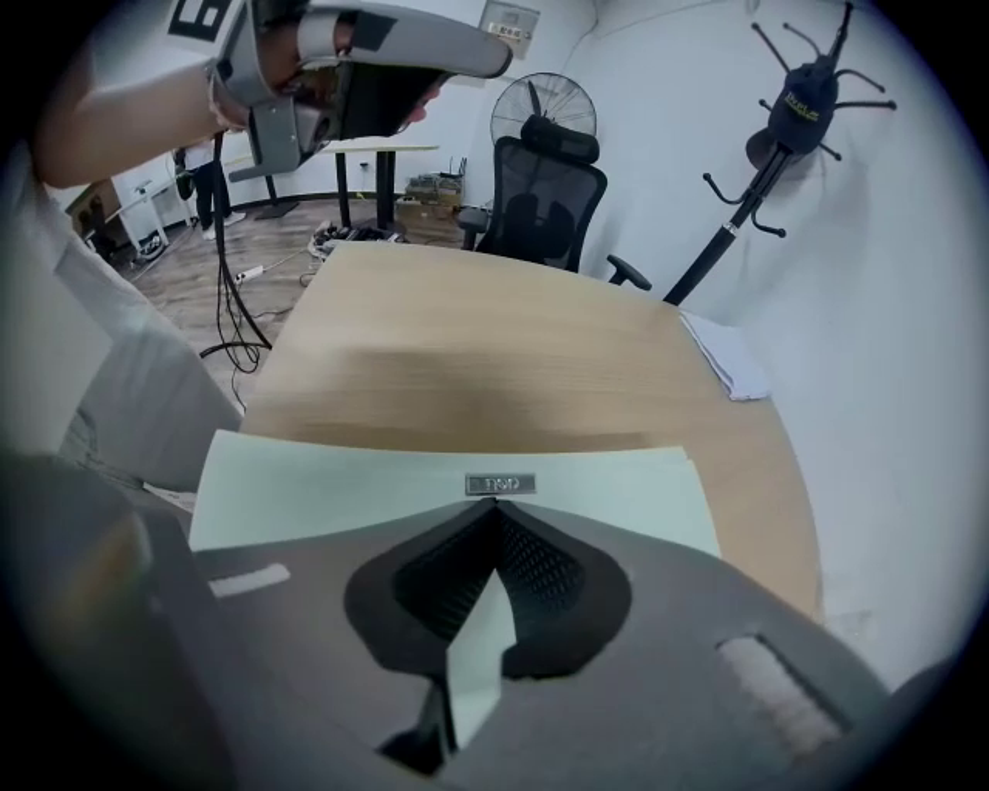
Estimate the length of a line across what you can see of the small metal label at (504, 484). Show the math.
Real span: about 3.7 cm
Opposite edges: (465, 484), (535, 484)
Span in the image = 535 - 465 = 70 px
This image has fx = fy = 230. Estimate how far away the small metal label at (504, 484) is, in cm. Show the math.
Distance = focal length * real span / span in the image = 230 * 3.7 / 70 = 12.2 cm
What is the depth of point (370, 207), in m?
2.115
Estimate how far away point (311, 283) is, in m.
0.231
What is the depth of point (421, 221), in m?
2.050
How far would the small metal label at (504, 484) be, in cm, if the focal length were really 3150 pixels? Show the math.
Distance = focal length * real span / span in the image = 3150 * 3.7 / 70 = 166.5 cm
